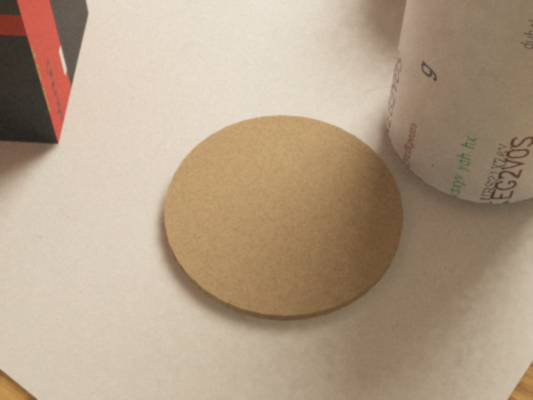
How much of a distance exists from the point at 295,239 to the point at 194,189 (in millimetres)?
43

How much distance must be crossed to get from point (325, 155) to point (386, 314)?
68 millimetres

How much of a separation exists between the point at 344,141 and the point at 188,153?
0.196ft

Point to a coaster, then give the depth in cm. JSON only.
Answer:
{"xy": [283, 217], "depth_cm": 34.0}

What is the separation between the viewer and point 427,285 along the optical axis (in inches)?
12.97

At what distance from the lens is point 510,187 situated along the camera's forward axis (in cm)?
33.5

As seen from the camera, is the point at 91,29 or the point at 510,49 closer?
the point at 510,49

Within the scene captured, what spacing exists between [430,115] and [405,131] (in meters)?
0.02

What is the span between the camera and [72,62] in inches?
14.78

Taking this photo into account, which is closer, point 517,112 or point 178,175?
point 517,112

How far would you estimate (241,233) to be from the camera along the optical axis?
0.34m

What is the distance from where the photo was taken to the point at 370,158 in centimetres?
35.5

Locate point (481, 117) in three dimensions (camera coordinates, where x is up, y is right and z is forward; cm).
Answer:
(2.7, 7.0, 30.6)

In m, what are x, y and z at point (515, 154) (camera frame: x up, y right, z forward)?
(0.015, 0.084, 0.318)

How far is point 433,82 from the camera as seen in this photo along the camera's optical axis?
0.31m

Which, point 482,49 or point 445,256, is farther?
point 445,256

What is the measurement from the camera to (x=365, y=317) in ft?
1.06

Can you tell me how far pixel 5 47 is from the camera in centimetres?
31.8
